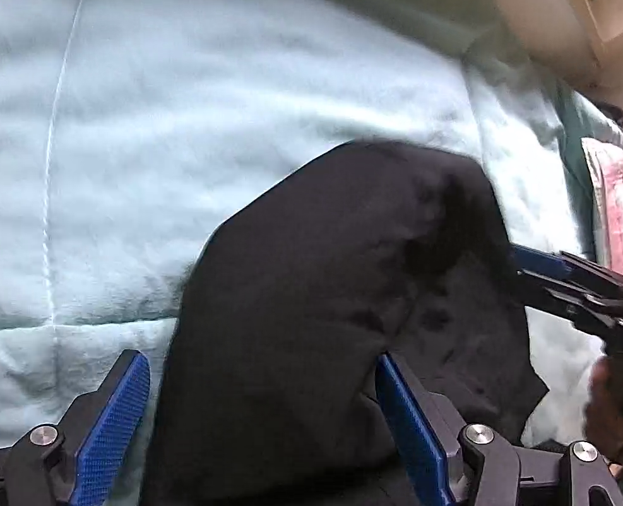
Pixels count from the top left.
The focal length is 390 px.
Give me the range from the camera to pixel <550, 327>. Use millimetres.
380 millimetres
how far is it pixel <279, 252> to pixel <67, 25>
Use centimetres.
12.5 centimetres
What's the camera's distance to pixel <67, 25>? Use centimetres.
11.2 centimetres
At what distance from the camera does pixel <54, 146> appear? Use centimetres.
10.3 centimetres
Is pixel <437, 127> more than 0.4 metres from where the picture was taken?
no
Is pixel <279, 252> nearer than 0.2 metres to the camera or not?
yes
